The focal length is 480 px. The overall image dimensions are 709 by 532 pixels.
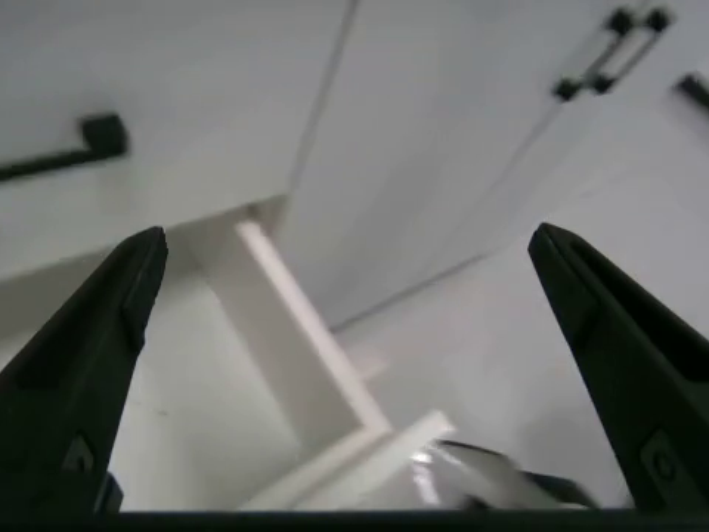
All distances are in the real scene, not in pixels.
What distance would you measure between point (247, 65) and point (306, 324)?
0.195m

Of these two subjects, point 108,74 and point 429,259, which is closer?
point 108,74

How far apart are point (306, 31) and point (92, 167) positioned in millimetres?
148

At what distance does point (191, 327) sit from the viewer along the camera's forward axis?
483 millimetres

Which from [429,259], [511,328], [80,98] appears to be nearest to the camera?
[80,98]

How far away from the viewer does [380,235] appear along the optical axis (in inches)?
24.60

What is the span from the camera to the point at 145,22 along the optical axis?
22.3 centimetres

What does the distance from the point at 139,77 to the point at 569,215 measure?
1.403 m

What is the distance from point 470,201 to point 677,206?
1311mm

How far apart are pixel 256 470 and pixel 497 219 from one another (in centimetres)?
71.9

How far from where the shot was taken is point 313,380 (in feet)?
1.287

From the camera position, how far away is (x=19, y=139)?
225 millimetres

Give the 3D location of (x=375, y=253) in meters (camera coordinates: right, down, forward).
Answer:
(0.028, -0.017, 0.668)

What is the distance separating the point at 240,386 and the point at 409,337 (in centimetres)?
58.7

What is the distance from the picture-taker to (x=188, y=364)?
466 millimetres

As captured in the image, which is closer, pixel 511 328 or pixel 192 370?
pixel 192 370

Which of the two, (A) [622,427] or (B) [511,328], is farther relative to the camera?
(B) [511,328]

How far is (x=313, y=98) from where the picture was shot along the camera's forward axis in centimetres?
34.2

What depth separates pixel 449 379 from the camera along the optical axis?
1.002 metres

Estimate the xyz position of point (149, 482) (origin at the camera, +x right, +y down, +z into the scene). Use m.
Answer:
(-0.176, 0.186, 0.402)

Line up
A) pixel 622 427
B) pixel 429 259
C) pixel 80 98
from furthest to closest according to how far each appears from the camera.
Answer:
1. pixel 429 259
2. pixel 80 98
3. pixel 622 427

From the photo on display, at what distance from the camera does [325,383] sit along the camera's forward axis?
0.379 meters

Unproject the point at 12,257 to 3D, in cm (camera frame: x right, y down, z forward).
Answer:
(-20.3, -0.5, 27.4)
